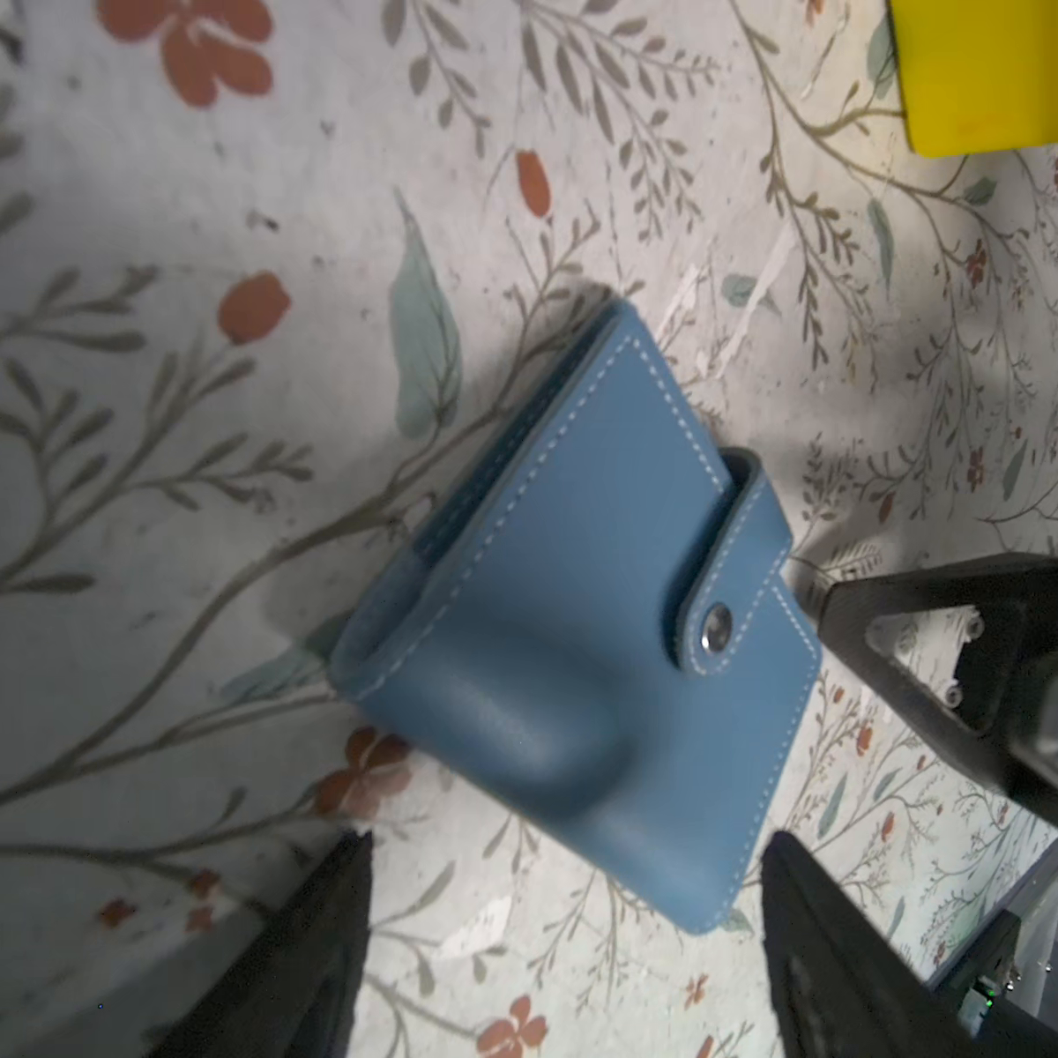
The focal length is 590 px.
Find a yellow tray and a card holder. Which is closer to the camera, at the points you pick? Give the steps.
Yellow tray: pixel (1001, 81), depth ≈ 14.2 cm
Card holder: pixel (577, 641), depth ≈ 9.4 cm
Compare the depths: 9.4 < 14.2
Closer: card holder
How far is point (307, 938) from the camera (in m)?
0.07
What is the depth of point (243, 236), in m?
0.07
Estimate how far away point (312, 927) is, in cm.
7.5
